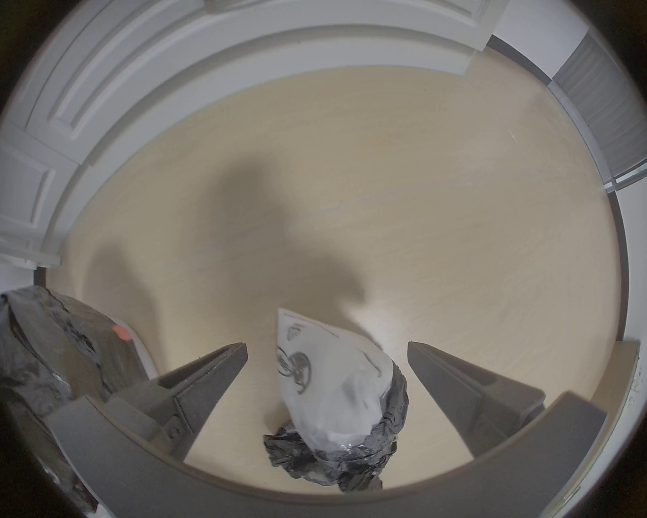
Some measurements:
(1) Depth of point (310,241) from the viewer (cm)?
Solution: 16.3
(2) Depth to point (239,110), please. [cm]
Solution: 18.9
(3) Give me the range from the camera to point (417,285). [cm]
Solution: 15.4
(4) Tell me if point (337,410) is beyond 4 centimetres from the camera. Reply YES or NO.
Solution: YES.
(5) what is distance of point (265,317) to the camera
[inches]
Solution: 6.1
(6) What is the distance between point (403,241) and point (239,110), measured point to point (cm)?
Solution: 28.1
